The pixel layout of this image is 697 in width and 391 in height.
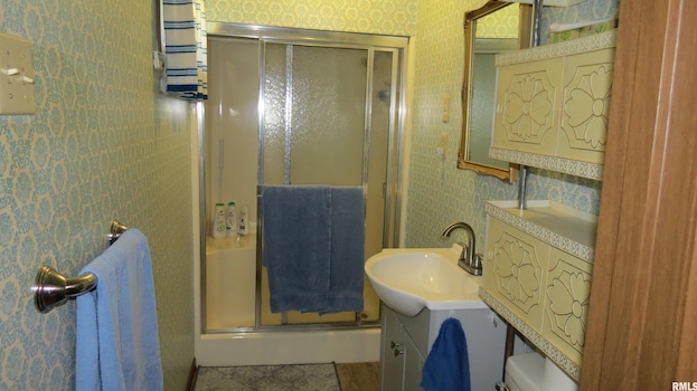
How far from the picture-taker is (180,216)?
90.1 inches

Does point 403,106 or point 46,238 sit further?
point 403,106

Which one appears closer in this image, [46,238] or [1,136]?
[1,136]

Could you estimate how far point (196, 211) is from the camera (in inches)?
109

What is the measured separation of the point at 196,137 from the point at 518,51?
1974 mm

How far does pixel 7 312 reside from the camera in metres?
0.70

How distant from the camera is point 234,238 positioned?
341 cm

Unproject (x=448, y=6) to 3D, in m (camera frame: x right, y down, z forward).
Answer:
(0.48, -0.92, 2.31)

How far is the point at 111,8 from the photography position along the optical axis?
1186 mm

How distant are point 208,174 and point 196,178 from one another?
0.77 metres

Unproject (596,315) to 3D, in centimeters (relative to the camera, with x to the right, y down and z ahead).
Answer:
(29, 14, 55)

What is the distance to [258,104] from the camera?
2.74 m

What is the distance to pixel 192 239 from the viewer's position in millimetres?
2760

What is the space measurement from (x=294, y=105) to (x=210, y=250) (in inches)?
43.8

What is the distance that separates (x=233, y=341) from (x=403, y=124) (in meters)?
1.68

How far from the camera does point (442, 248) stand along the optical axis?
7.41ft

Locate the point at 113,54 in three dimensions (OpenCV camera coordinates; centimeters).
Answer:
(-59, -35, 120)

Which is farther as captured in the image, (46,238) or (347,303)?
(347,303)

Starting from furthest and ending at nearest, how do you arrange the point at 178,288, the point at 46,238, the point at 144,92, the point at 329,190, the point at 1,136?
1. the point at 329,190
2. the point at 178,288
3. the point at 144,92
4. the point at 46,238
5. the point at 1,136

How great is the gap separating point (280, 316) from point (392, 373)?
115cm

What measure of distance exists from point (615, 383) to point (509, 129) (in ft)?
2.83

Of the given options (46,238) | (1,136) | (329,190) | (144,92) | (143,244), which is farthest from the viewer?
(329,190)

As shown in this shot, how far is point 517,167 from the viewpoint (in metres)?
1.68
